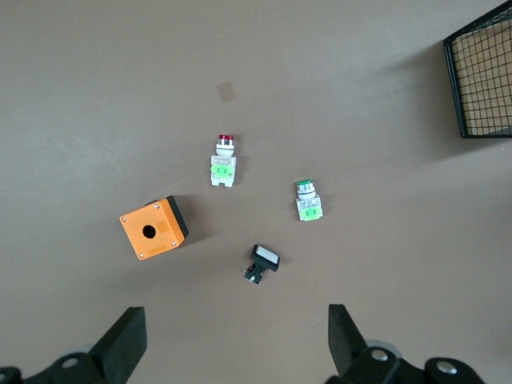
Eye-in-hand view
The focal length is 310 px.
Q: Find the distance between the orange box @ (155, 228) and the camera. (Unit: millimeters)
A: About 475 millimeters from the camera.
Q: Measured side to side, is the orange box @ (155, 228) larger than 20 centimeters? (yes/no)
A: no
